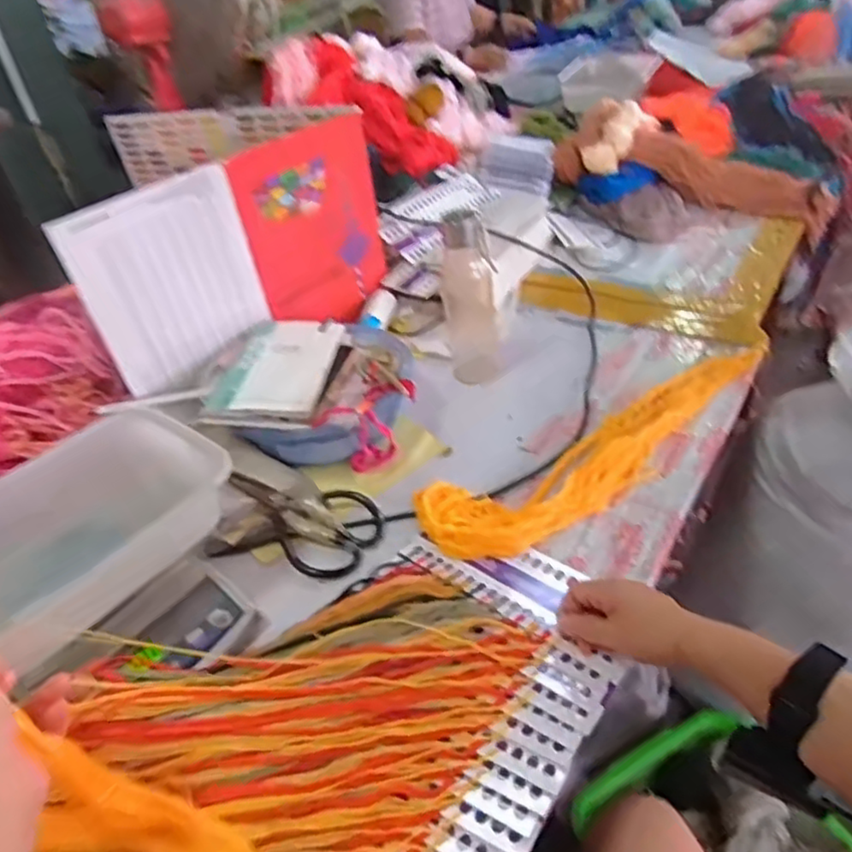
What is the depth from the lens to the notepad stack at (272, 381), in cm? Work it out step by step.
Opposite edges: (201, 418), (345, 327)
Physical size parallel to the image plane ≈ 22.1 cm
Size in pixels = √((345 - 201)² + (418 - 327)²) = 170 px
Focal length ≈ 660 px
Depth = focal length · physical size / size in pixels = 660 · 22.1 / 170 = 85.8 cm
